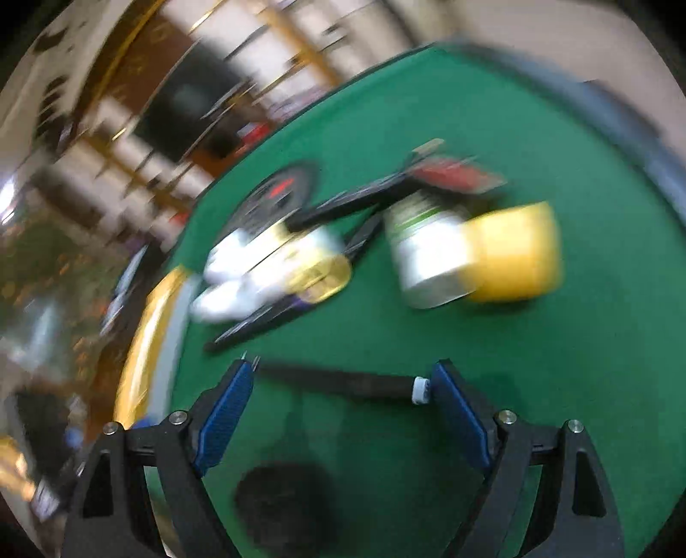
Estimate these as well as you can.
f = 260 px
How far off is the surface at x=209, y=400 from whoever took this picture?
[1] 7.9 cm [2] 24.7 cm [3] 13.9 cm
[1]
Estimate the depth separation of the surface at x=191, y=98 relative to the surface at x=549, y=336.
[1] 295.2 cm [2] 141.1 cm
[2]
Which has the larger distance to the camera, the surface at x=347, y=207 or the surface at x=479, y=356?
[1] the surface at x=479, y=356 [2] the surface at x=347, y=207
[2]
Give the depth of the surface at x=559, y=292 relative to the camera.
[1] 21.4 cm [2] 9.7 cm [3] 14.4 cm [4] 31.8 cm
[2]
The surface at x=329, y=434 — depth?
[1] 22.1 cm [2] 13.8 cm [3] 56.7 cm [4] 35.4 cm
[2]
